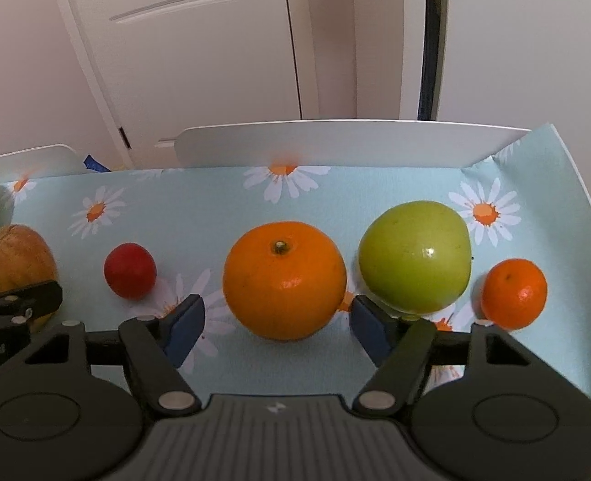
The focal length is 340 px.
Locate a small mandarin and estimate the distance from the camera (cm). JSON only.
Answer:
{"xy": [513, 294], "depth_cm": 13.9}

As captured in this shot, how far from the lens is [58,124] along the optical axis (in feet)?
3.198

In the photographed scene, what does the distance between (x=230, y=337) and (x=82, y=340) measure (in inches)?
4.02

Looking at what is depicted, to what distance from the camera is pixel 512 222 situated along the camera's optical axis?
19.4 cm

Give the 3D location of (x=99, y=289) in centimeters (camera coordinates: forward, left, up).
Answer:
(19.5, 12.6, -3.4)

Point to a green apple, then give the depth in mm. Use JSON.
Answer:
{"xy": [415, 255], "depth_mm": 141}

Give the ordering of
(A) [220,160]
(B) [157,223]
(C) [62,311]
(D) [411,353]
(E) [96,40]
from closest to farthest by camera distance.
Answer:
(D) [411,353], (C) [62,311], (B) [157,223], (A) [220,160], (E) [96,40]

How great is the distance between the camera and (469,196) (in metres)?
0.217

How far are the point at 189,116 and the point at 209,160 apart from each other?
1107 mm

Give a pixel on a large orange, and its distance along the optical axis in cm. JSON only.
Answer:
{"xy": [284, 280], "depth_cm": 14.3}

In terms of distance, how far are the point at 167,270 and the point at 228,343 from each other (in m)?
0.065

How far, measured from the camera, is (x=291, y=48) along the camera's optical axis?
978mm

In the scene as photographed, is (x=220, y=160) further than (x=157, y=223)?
Yes

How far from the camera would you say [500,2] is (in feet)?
0.611

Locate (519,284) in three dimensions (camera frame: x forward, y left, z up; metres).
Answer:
(0.138, -0.109, -0.023)

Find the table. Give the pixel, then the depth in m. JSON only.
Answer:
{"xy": [202, 218], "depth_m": 0.226}

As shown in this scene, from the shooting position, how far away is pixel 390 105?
35.1 centimetres

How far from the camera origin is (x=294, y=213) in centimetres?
22.1

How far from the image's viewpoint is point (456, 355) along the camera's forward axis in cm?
8.5

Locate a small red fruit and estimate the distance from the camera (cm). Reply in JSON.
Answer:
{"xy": [130, 270], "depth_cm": 17.6}

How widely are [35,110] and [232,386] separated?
121.0 centimetres

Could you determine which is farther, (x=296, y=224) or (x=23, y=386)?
(x=296, y=224)
